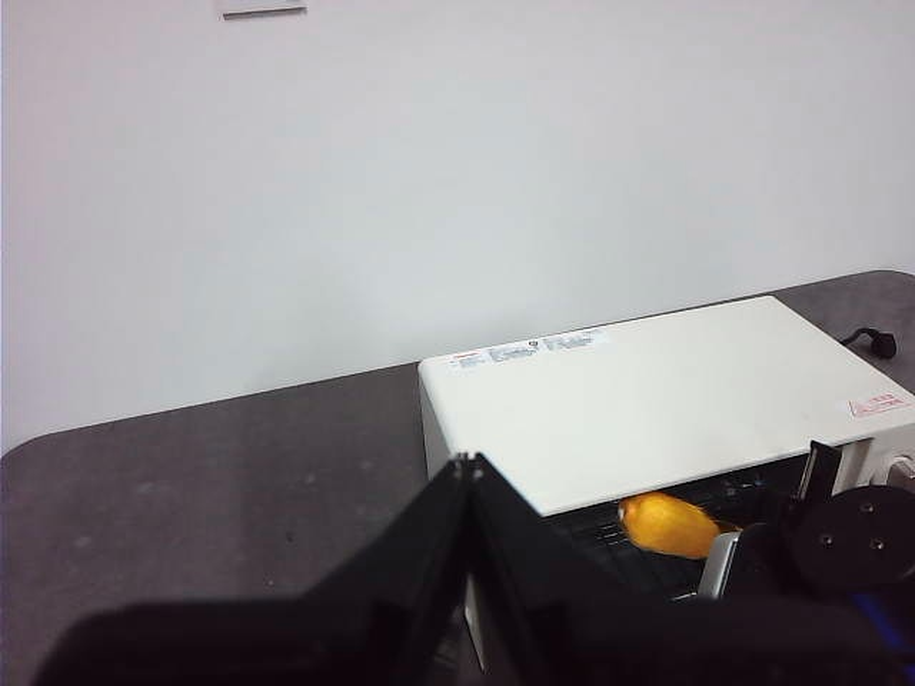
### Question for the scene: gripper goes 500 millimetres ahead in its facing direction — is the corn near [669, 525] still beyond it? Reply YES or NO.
NO

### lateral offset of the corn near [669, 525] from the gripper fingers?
Right 5.1 inches

